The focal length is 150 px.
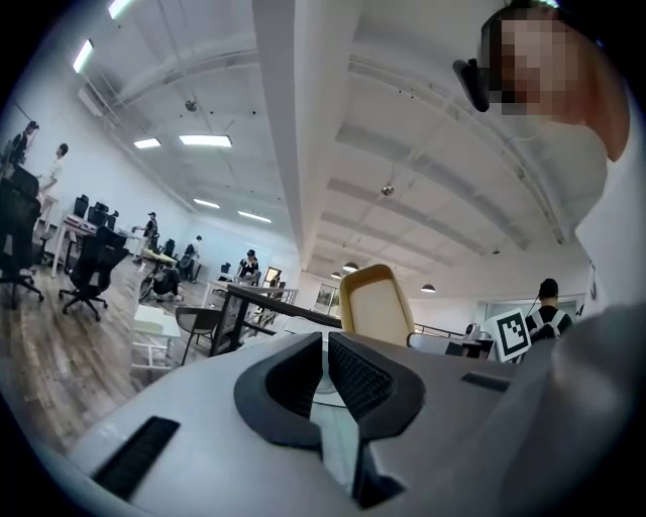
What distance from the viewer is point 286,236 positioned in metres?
5.666

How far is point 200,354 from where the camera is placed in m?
1.347

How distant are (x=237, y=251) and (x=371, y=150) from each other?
5.054m

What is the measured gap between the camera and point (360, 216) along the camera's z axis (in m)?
4.519

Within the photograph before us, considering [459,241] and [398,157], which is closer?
[398,157]

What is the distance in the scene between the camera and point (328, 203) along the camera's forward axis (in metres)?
4.338

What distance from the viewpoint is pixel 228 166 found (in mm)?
3441

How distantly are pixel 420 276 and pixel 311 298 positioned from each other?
16.042 feet

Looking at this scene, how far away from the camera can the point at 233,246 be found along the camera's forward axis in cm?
499.6

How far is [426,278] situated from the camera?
5.761 meters

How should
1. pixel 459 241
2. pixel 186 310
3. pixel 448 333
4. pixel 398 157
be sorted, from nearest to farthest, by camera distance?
pixel 186 310, pixel 398 157, pixel 459 241, pixel 448 333

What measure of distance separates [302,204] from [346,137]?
1.394 meters

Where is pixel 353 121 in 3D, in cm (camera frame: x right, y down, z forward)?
(46.0, -209.1, 187.6)

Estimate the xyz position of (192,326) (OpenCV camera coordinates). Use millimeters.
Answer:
(-1308, 696, 1155)

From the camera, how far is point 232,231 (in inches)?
200.58

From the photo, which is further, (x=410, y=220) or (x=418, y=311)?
(x=418, y=311)

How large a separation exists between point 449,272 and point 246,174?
775.2 centimetres
